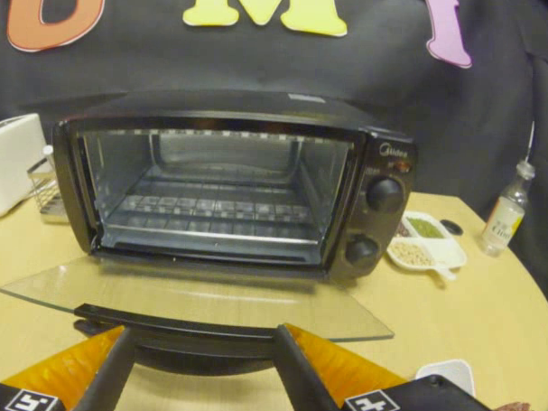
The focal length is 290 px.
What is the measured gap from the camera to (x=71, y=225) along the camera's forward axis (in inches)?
10.88

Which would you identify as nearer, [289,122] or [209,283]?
[289,122]

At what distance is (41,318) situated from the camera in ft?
0.69

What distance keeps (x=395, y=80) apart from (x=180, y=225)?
633 millimetres

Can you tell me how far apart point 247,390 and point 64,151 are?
0.31 m

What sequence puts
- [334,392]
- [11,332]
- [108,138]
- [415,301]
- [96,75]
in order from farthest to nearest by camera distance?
[96,75] > [415,301] > [108,138] > [11,332] > [334,392]

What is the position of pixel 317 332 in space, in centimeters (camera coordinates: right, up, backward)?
(5.2, -14.9, -27.4)

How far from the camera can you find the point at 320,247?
329 millimetres

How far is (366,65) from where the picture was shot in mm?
587

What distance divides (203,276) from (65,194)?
0.641 ft

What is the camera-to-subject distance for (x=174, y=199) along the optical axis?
385 mm

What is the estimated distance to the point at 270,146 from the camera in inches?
19.95

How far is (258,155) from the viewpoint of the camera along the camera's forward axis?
20.01 inches

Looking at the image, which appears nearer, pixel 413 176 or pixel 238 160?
pixel 413 176

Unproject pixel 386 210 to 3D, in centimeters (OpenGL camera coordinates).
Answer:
(11.4, -0.4, -27.6)

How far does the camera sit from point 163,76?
0.54 metres

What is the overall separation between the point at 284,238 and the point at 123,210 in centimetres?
20.8

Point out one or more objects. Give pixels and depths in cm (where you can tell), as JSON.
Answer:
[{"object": "small wire basket", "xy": [46, 192]}, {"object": "wire rack", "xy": [208, 210]}, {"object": "black toaster oven", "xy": [245, 188], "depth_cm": 45.0}, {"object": "small bottle", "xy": [506, 210]}, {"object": "divided white dish", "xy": [427, 244], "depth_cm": 43.1}, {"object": "small white dish", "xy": [450, 373]}]
